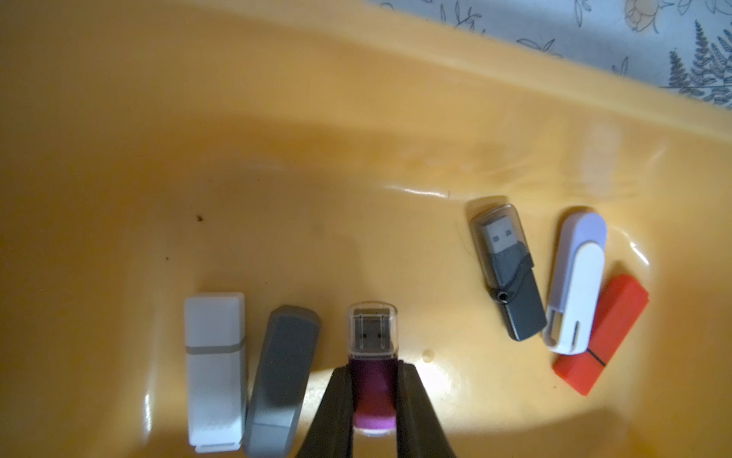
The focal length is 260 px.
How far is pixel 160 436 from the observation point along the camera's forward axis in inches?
3.60

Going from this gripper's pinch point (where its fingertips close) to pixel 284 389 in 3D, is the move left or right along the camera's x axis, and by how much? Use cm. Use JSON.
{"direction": "left", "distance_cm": 3.0}

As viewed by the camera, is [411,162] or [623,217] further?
[623,217]

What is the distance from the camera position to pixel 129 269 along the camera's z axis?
0.083m

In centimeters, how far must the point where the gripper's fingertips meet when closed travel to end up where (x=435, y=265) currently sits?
4.6

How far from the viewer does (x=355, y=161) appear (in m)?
0.085

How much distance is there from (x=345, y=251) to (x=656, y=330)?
152mm

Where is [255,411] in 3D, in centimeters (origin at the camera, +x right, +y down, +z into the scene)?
(-4.0, 6.0, 9.0)

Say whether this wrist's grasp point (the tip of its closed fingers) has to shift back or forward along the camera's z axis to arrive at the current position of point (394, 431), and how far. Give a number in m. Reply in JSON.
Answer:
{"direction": "back", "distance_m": 0.032}

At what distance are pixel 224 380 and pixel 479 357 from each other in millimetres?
99

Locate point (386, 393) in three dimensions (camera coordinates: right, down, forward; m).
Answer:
(0.005, 0.045, 0.074)

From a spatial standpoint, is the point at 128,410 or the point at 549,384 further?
the point at 549,384

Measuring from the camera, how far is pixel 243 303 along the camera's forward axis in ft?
0.295

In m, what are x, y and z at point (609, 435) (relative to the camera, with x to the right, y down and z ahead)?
(0.119, 0.095, 0.126)

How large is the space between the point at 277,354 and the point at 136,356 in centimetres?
4.7

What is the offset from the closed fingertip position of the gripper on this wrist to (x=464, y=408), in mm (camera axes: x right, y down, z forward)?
(41, 22, 15)

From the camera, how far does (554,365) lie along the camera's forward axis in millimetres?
117

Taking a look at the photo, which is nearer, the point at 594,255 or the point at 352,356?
the point at 352,356

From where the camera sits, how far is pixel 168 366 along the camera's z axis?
0.090 metres

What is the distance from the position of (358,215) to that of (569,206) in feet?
0.294

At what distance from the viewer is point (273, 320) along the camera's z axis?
8.8 cm

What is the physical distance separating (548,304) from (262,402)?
123 mm

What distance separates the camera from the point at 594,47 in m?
0.104

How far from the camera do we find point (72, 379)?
0.263ft

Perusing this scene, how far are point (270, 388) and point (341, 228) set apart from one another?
5.8cm
